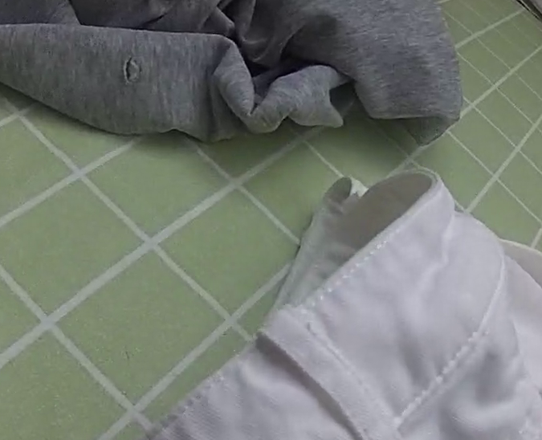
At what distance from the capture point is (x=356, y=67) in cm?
23.2

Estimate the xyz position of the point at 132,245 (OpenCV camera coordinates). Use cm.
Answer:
(-4.8, 0.8, 20.1)

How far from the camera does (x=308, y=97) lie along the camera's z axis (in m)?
0.223

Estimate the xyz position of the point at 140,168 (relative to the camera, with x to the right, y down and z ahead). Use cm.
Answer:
(-4.9, -2.1, 22.2)

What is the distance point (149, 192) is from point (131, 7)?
0.078 metres

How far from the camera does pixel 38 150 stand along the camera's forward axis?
21.0 cm

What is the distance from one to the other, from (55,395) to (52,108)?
0.372 ft

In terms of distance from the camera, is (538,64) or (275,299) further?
(538,64)

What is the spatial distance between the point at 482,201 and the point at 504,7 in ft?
0.950

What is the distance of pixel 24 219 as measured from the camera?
19.2cm

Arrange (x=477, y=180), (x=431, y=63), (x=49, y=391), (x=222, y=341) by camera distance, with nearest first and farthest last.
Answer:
(x=49, y=391)
(x=222, y=341)
(x=431, y=63)
(x=477, y=180)

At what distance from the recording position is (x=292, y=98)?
218mm

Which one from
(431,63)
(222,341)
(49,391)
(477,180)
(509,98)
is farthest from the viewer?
(509,98)

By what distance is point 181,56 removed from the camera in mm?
229

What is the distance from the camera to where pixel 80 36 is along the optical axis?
21.0cm

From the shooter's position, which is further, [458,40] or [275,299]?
[458,40]

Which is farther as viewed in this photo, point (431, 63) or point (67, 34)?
point (431, 63)

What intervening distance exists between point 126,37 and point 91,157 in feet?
0.159

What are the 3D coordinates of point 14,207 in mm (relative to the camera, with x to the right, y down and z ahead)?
(-88, -7, 193)

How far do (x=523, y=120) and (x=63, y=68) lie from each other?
0.294m

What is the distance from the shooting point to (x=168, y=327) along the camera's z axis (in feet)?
0.618

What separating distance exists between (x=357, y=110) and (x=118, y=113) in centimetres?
12.5

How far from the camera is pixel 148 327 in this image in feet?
0.610
